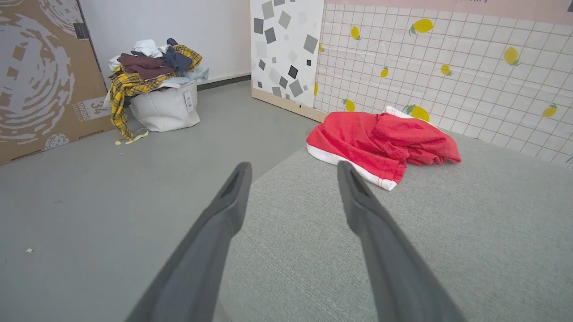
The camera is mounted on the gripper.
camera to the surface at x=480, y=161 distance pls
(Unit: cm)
37.3 centimetres
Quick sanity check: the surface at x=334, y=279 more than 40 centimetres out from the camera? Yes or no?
No
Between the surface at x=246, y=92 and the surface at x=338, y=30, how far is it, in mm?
917 millimetres
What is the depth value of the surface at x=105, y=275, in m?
0.551 metres
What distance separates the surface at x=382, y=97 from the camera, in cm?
103.2 centimetres
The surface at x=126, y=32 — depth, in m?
1.225 metres
